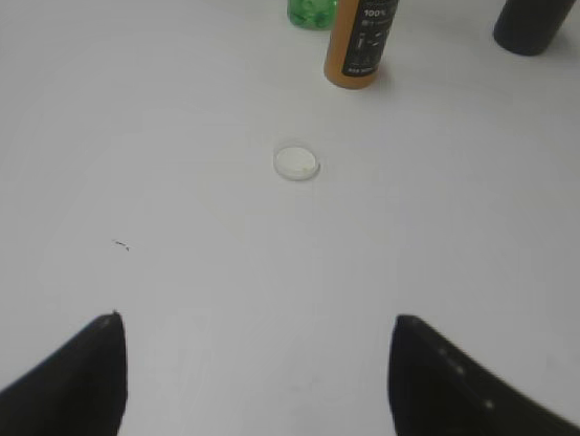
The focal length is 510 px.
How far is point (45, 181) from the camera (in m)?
0.406
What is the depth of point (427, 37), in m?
0.563
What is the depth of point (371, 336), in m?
0.349
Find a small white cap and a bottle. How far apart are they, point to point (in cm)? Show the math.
Small white cap: at (294, 162), depth ≈ 43.9 cm
Bottle: at (366, 1), depth ≈ 42.1 cm
Offset across the image ≈ 14.1 cm
Depth offset = 43.9 - 42.1 = 1.8 cm
Distance = sqrt(offset across the image^2 + depth offset^2) = sqrt(14.1^2 + 1.8^2) = 14.2 cm
